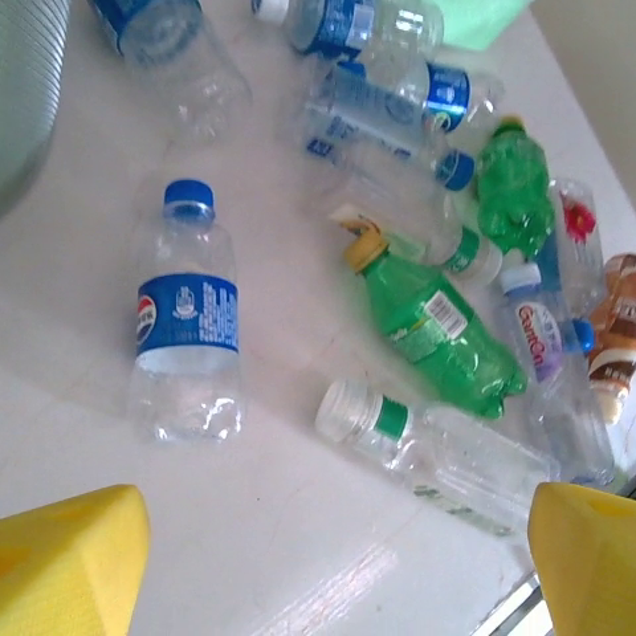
<question>Looking at a transparency of this image from its reverse side, is the blue cap at (456, 168) to the left or right?
[A] left [B] right</question>
<answer>A</answer>
<question>To get the green bottle at (422, 314) more centred, should the arm rotate the camera a bit right?
[A] no [B] yes</question>
<answer>B</answer>
